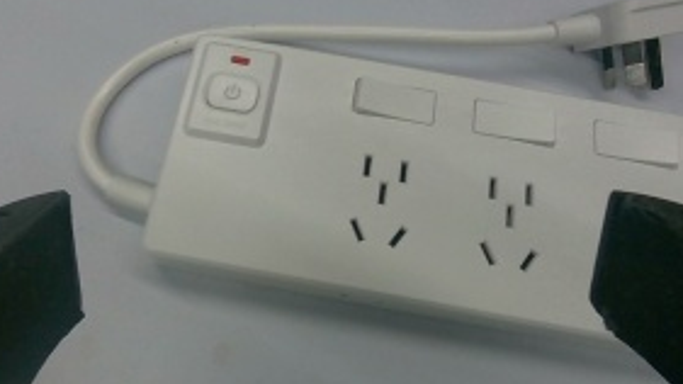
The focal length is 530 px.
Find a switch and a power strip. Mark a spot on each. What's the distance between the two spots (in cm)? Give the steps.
Switch: pixel (385, 100), depth ~ 19.2 cm
Power strip: pixel (397, 188), depth ~ 18.2 cm
Offset across the image ~ 3.2 cm
Depth offset = 19.2 - 18.2 = 1.0 cm
Straight-line distance = sqrt(offset across the image**2 + depth offset**2) = sqrt(3.2**2 + 1.0**2) = 3.4 cm
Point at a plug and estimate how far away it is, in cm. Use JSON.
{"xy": [638, 20], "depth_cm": 19.6}
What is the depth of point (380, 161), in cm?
18.5
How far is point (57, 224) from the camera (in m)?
0.083
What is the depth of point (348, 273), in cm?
17.3
